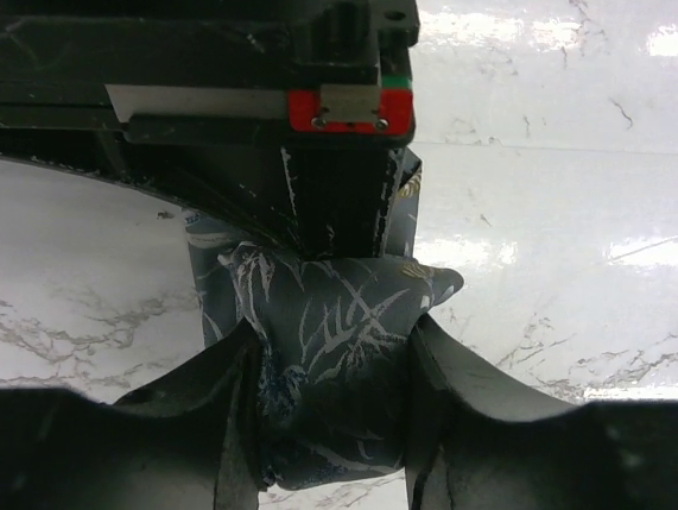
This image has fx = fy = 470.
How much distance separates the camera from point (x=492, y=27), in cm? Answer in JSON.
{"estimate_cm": 14.9}

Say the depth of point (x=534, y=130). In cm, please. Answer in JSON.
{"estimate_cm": 16.1}

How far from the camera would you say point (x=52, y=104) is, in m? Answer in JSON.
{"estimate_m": 0.081}

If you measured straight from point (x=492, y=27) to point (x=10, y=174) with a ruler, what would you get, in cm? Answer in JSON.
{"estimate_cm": 16.1}

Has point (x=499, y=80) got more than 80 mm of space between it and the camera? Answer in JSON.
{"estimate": true}

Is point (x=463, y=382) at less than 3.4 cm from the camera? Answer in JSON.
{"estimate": false}

